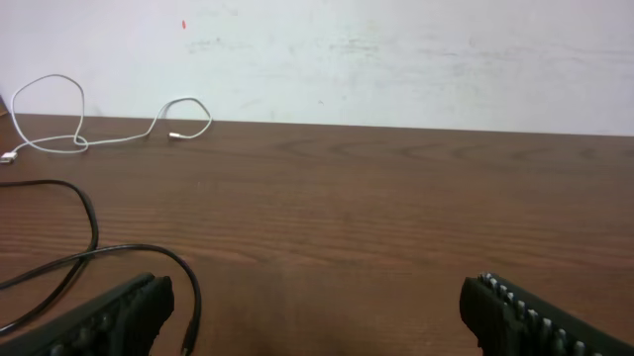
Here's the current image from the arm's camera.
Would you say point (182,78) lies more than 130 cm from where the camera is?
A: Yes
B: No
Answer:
B
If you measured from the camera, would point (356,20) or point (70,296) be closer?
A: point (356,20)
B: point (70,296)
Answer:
B
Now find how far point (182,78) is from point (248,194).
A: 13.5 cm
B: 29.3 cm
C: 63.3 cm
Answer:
B
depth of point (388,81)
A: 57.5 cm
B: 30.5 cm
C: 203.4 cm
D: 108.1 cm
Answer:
A
